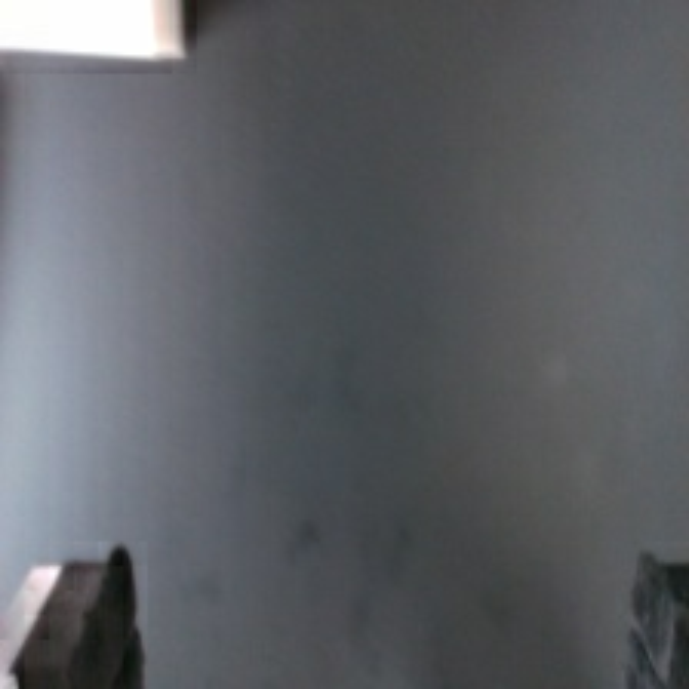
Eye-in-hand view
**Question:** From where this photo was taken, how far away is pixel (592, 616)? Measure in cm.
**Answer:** Relative to the camera, pixel (592, 616) sits at a depth of 20.3 centimeters.

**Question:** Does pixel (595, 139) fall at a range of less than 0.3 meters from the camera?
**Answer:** yep

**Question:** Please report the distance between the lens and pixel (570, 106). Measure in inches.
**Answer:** Measured from the camera, pixel (570, 106) is 6.7 inches away.

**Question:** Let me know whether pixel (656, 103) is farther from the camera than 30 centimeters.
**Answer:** nope

